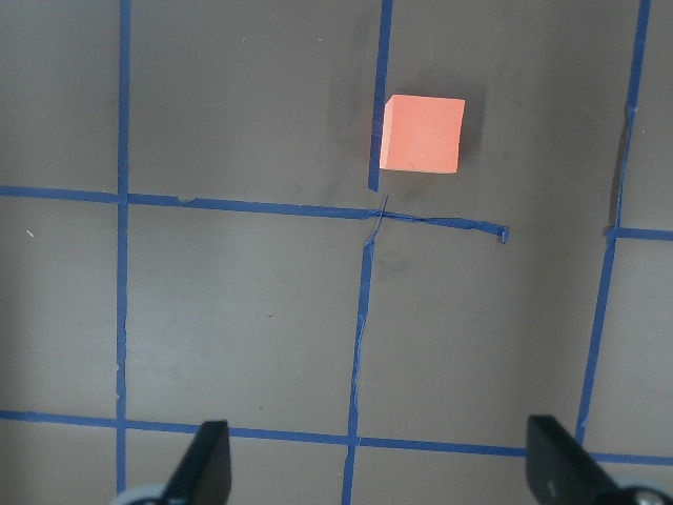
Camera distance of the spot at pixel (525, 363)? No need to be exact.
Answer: The camera is separated from the spot at pixel (525, 363) by 50 cm.
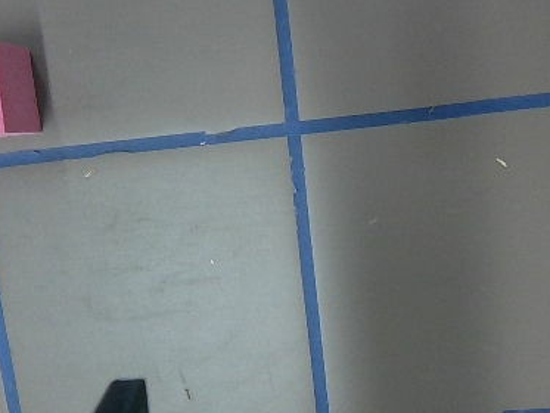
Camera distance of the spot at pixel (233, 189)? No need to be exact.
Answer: The camera is separated from the spot at pixel (233, 189) by 51 cm.
